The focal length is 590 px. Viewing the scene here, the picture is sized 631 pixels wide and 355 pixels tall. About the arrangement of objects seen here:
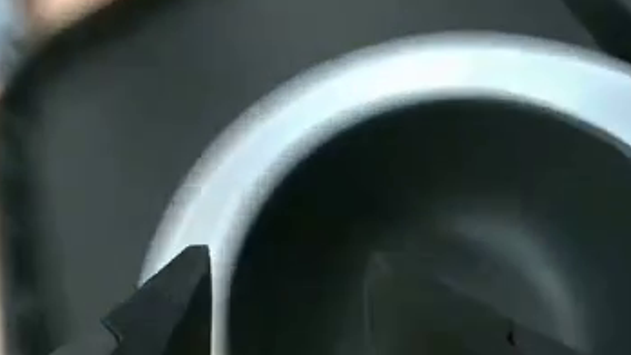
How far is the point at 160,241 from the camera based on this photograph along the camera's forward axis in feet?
1.146

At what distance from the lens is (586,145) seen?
25.0cm

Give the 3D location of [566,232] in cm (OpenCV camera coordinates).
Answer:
(10.3, 2.3, 26.0)

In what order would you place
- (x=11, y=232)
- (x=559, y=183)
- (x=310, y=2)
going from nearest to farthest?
1. (x=559, y=183)
2. (x=11, y=232)
3. (x=310, y=2)

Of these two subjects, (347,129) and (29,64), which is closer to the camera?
(347,129)

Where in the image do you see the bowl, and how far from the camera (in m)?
(485, 274), 0.275 m

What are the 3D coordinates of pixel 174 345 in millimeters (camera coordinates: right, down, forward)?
(-17, 20, 70)

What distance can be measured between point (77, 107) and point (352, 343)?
0.944 feet

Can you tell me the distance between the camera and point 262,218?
0.253 metres

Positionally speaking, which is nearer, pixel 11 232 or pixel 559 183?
pixel 559 183

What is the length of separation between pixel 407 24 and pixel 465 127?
0.498 feet

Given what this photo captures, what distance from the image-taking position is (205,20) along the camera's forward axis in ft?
1.447

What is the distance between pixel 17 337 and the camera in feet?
1.072

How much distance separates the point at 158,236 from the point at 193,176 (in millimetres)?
46

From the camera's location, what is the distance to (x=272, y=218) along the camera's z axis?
10.07 inches

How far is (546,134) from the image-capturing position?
0.256 meters

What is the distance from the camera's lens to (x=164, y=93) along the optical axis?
1.377 feet

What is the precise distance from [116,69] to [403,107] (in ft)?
0.878
